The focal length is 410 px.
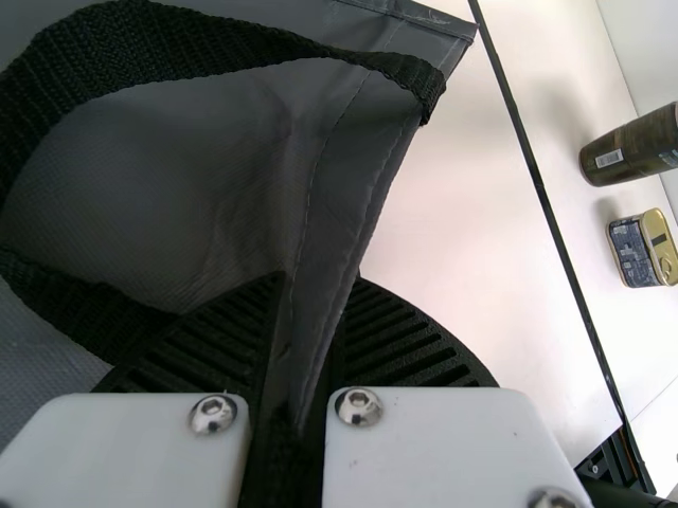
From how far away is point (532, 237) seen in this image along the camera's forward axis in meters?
0.475

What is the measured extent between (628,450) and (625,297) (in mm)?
189

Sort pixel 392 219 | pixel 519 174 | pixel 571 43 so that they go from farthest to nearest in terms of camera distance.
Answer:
pixel 571 43, pixel 519 174, pixel 392 219

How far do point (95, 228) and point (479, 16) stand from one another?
518 millimetres

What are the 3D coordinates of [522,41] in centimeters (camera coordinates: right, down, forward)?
(24.4, -27.3, 54.3)

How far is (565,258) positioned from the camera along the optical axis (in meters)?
0.499

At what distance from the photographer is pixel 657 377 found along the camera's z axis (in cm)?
55.2

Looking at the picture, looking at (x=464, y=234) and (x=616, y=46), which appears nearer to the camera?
(x=464, y=234)

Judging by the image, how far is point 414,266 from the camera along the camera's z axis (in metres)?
0.386

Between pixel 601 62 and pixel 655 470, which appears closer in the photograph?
pixel 655 470

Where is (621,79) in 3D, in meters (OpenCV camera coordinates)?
(0.450, -0.267, 0.651)

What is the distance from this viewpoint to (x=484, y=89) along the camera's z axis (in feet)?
1.592

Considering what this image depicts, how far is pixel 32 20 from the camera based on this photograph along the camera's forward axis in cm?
20.5

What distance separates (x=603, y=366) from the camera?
1.635ft

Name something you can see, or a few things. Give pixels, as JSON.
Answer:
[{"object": "bag", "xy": [212, 160]}]

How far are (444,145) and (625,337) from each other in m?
0.359

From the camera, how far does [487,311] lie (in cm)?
42.0

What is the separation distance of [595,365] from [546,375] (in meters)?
0.095
